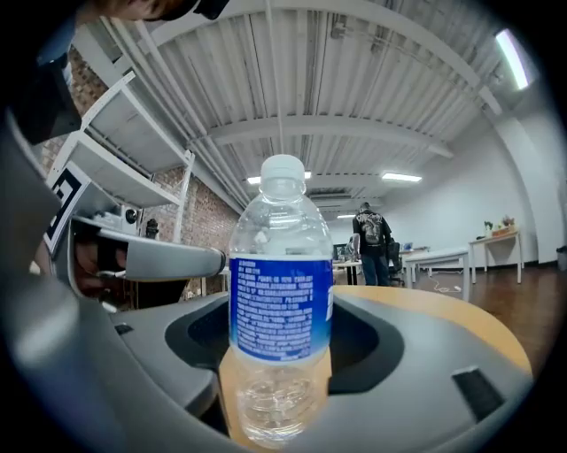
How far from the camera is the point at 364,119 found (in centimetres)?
152.2

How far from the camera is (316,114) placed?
155.4 centimetres

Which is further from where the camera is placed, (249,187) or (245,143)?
(249,187)

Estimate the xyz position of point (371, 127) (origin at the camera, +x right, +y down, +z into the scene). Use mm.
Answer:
(1305, -1446, 1496)

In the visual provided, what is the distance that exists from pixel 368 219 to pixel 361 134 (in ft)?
4.178

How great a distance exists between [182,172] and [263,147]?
1.377 m

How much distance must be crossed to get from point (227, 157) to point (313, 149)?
1631mm

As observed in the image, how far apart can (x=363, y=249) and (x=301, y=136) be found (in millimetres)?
1976

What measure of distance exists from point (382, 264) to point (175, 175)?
294.1 cm

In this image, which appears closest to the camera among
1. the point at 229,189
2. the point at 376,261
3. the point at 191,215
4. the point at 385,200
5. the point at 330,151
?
the point at 376,261

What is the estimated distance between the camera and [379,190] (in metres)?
3.696

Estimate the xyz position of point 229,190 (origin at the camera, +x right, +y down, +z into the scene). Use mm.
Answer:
(-1199, -785, 2836)

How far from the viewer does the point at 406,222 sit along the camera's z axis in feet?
10.293

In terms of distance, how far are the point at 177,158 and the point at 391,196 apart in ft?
17.329

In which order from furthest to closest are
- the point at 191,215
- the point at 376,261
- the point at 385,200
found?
the point at 385,200 → the point at 191,215 → the point at 376,261

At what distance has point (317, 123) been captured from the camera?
152.2cm

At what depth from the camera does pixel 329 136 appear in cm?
194.6

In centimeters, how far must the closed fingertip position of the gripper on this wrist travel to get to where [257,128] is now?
200.3

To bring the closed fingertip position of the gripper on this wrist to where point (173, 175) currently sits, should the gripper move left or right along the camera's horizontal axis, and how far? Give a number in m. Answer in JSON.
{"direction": "left", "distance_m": 1.438}

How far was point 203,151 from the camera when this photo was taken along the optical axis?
1.613 metres

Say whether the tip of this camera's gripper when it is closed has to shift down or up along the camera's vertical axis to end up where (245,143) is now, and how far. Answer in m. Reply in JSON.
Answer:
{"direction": "up", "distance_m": 1.453}

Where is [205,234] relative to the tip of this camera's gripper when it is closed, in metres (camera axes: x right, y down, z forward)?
(-1.371, 0.099, 2.083)

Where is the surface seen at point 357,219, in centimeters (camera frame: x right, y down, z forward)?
(99.3, -7.6, 165.3)

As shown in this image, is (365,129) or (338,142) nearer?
(365,129)

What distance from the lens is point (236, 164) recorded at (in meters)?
2.522

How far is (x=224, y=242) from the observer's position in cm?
288.2

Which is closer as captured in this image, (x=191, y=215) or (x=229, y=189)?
(x=191, y=215)
